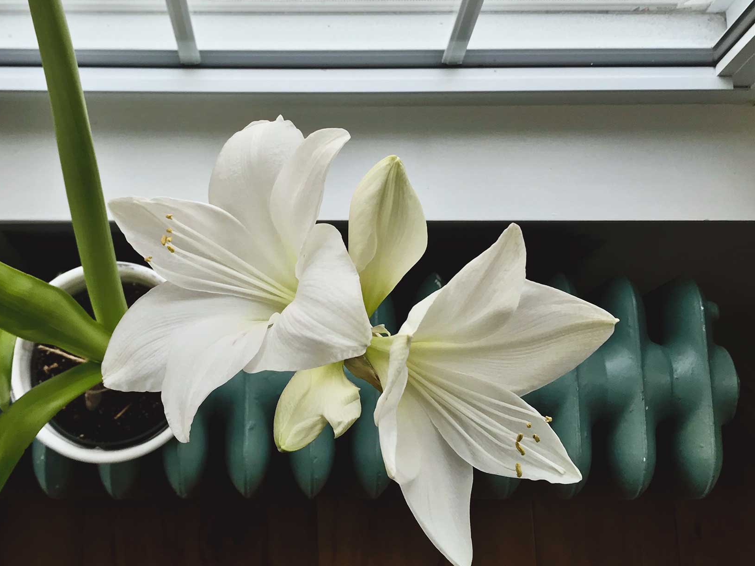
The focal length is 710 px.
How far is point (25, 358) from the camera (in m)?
0.73
